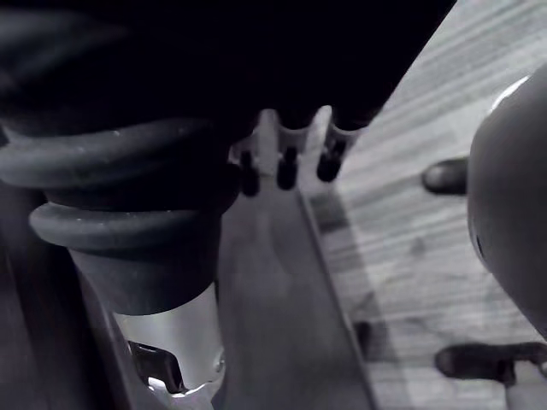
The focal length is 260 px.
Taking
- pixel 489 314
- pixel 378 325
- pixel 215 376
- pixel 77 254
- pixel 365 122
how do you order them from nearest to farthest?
pixel 77 254 < pixel 215 376 < pixel 365 122 < pixel 489 314 < pixel 378 325

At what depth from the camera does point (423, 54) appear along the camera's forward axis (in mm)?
533

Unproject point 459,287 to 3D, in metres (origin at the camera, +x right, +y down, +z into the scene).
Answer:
(0.397, 0.150, 0.533)

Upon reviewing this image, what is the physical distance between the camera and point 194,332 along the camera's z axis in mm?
85

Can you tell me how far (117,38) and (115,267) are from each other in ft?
0.162

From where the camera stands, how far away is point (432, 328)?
22.13 inches

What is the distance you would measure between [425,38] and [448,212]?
21.77 inches

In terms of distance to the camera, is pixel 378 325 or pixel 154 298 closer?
pixel 154 298

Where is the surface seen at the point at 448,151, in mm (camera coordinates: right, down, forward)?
(370, -129, 527)

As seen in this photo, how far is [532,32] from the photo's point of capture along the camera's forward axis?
0.453m

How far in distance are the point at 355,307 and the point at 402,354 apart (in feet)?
0.461

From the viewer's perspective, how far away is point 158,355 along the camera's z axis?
3.19 inches

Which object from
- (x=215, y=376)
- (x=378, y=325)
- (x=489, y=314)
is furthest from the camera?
(x=378, y=325)

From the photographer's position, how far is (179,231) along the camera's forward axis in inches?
2.47

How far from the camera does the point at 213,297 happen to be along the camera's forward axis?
87 millimetres

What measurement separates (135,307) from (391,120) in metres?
0.631

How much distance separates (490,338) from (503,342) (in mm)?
23

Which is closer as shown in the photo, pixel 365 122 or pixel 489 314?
pixel 365 122

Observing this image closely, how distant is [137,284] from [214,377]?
0.054m

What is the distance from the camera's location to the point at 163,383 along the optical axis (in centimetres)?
8.5

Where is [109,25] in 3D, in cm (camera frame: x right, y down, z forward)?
(-2.2, -2.7, 3.7)

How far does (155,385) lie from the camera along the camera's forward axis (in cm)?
8.6
